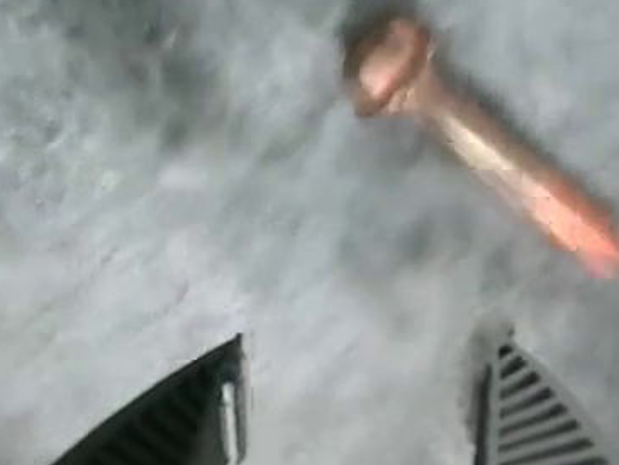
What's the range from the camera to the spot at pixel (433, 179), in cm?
16.0 cm
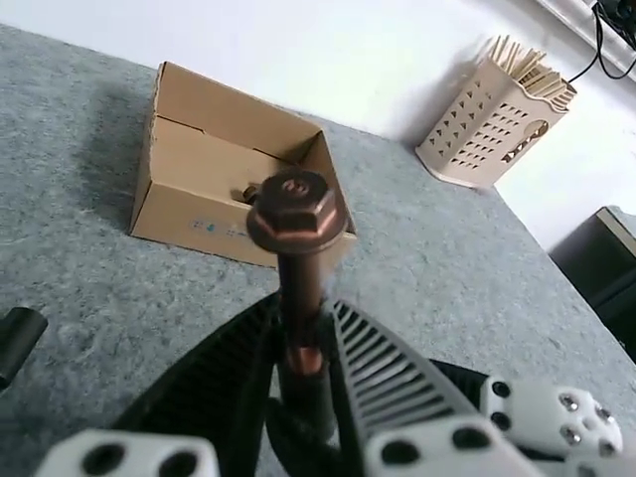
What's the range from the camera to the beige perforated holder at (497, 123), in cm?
57.9 cm
